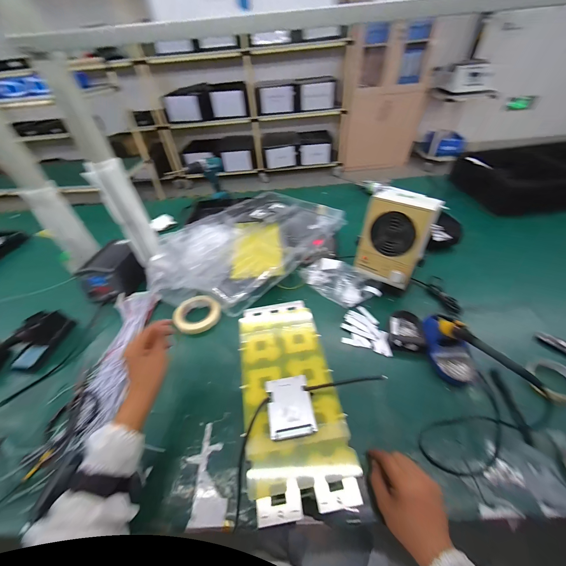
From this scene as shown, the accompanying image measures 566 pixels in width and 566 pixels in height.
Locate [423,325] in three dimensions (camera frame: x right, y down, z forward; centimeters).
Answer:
(32.9, 9.9, 58.1)

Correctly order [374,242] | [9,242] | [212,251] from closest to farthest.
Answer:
[374,242] < [212,251] < [9,242]

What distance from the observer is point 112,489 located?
0.322 metres

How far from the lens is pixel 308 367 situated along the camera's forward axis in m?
0.406

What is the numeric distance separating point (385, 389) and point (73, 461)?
0.537 metres

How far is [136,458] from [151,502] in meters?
0.079

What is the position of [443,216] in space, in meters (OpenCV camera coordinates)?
(0.538, -0.222, 0.830)

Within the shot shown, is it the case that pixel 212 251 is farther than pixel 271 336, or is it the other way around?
pixel 212 251

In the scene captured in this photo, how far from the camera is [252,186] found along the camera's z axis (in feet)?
8.459

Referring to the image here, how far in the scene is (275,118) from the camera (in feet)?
8.064

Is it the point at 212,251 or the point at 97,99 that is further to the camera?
the point at 97,99

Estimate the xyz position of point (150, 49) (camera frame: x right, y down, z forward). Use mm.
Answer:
(-1088, -1909, 2032)

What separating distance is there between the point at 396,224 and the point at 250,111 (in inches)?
95.02

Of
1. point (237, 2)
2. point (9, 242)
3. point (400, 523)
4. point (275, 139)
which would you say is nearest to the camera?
point (400, 523)

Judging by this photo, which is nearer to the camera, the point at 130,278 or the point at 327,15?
the point at 130,278

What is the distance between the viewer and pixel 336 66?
2.157 meters

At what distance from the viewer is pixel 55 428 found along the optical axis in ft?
1.579

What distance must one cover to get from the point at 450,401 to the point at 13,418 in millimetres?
868

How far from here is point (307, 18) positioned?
1949 millimetres

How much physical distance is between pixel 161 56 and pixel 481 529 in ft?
10.847

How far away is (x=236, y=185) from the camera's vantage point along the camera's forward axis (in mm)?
2639

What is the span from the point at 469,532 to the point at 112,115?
8.660ft

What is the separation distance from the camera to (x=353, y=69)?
2.140m
